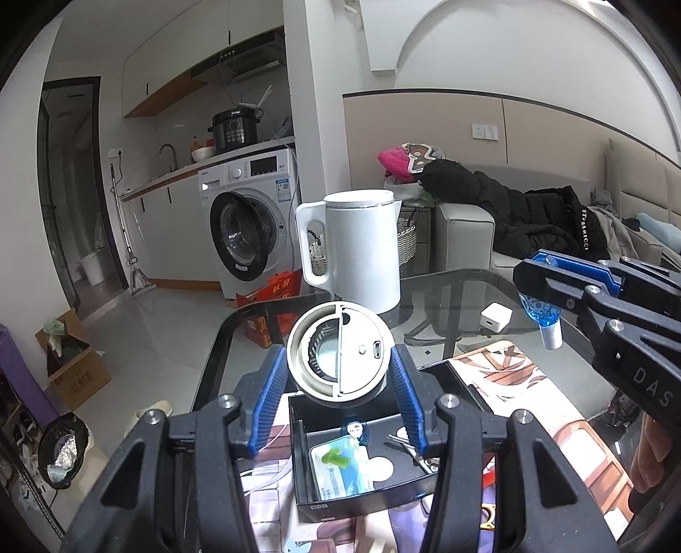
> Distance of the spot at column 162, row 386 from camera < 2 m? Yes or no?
Yes
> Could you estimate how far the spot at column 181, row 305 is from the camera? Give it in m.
1.562 m
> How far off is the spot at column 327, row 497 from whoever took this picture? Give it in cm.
17.7 cm
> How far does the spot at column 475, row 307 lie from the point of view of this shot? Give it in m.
0.476 m
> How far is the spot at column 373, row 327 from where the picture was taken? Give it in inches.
4.7 in
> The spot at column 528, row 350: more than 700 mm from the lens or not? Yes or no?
No
